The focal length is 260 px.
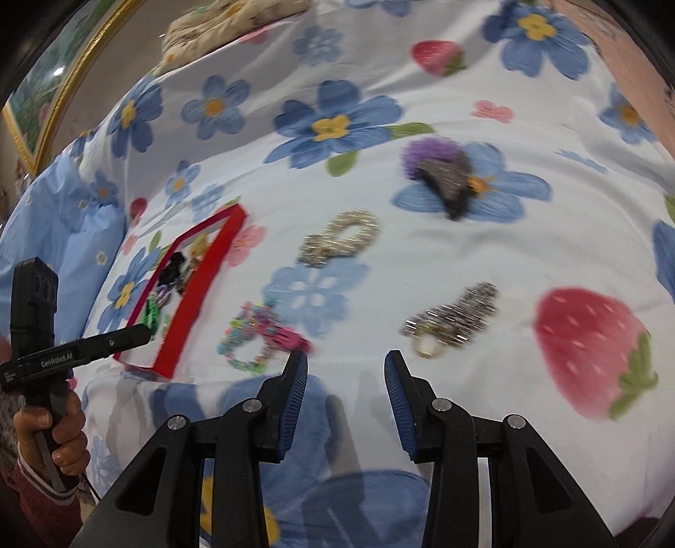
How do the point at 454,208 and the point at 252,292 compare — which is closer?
the point at 454,208

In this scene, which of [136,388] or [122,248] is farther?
[122,248]

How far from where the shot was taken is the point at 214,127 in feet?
1.550

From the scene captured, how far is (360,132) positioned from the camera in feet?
1.314

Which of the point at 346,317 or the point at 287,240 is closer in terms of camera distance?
the point at 346,317

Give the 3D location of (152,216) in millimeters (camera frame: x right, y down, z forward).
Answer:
(-548, -211, 581)

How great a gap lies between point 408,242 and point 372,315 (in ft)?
0.253

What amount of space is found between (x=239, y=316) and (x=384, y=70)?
0.535 meters

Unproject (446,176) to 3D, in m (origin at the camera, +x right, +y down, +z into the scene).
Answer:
(0.102, -0.111, 0.225)

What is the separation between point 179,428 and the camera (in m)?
0.061

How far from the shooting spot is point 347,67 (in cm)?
39.5

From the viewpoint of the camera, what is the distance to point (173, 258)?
40.9 centimetres

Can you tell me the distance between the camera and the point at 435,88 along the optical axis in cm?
37.6

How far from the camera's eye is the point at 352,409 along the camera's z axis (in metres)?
0.145

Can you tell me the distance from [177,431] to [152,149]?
2.497 ft

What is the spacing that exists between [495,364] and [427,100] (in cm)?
47.8

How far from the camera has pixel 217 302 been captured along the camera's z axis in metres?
0.288
